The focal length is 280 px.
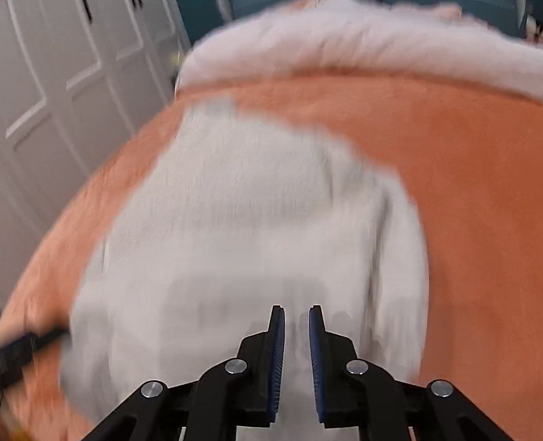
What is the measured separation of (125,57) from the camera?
1.305m

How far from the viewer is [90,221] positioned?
18.53 inches

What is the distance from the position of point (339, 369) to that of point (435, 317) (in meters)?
0.198

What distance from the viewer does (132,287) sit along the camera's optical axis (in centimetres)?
16.1

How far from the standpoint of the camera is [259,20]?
2.685 feet

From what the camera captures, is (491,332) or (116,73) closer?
(491,332)

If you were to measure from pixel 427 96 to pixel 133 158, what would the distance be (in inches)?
29.33

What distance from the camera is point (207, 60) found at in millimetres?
899

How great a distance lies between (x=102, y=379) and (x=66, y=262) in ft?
1.251

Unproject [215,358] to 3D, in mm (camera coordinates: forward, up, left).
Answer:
(121, -67, 29)

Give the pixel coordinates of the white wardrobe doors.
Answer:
(43,84)

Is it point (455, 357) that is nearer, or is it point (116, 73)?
point (455, 357)

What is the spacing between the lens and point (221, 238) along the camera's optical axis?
168mm

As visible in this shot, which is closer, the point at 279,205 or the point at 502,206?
the point at 279,205

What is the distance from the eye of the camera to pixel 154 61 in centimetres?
155.5

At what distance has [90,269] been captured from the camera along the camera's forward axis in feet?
0.626

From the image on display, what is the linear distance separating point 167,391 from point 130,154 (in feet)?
2.410

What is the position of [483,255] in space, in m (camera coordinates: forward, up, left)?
(0.240, -0.034, -0.235)
